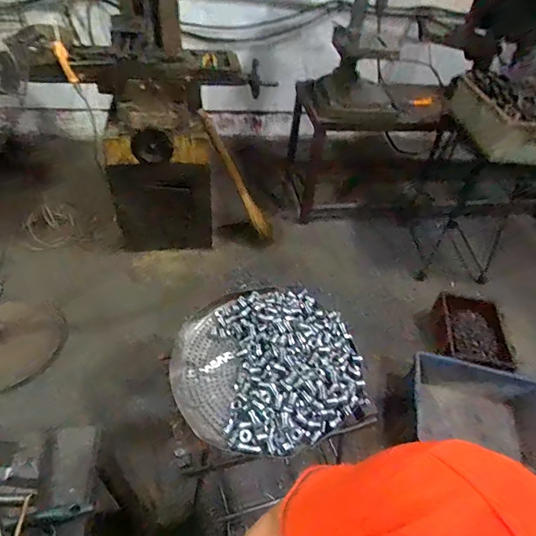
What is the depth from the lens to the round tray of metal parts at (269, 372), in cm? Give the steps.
Edges: (168, 371), (364, 371)
Physical size across the line of sight ≈ 40.6 cm
Apparent size = 364 - 168 = 196 px
Focal length ≈ 390 px
Depth = focal length × physical size / apparent size = 390 × 40.6 / 196 = 80.8 cm
